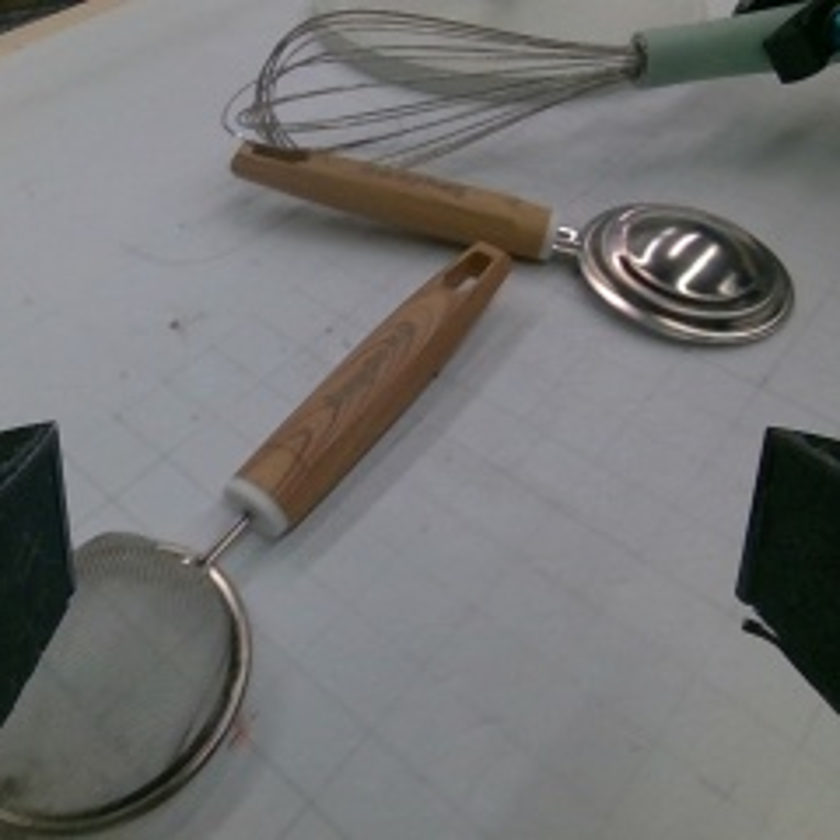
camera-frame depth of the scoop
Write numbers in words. Twenty-six centimetres
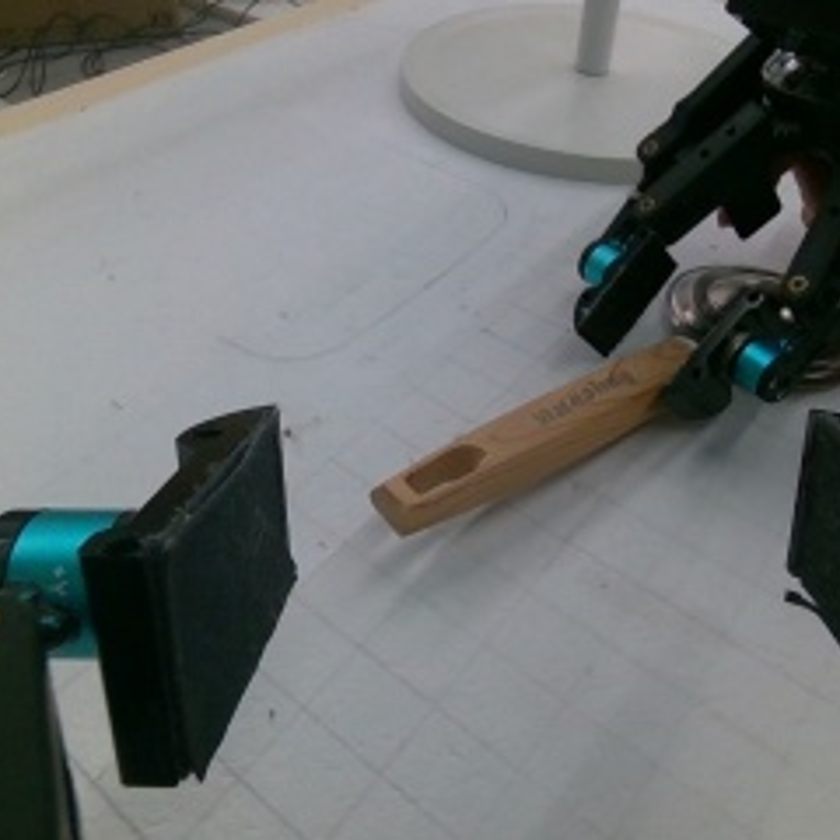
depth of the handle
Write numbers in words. Twenty-one centimetres
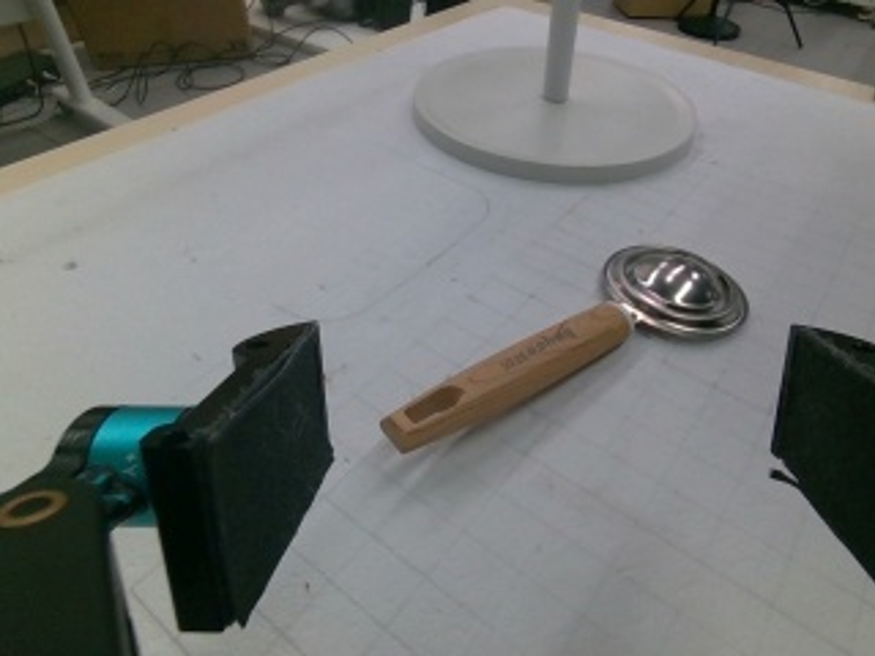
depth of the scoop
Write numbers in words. Twenty-nine centimetres
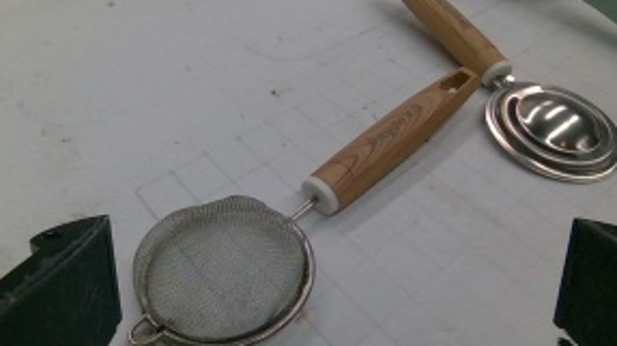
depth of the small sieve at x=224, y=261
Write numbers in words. Twenty centimetres
